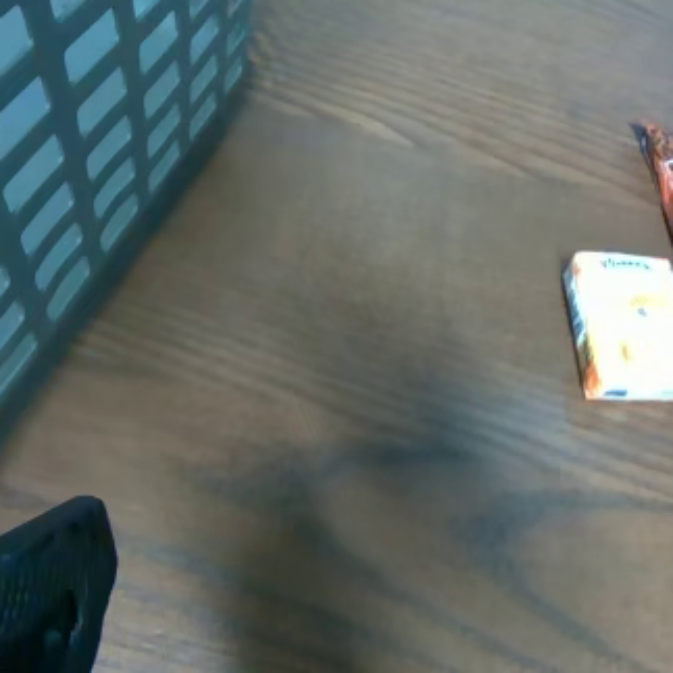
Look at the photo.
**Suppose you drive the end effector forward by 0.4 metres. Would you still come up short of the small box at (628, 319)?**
Nope.

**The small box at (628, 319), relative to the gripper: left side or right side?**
Right.

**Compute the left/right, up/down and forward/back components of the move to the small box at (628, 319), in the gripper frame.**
0.097 metres right; 0.084 metres down; 0.226 metres forward.

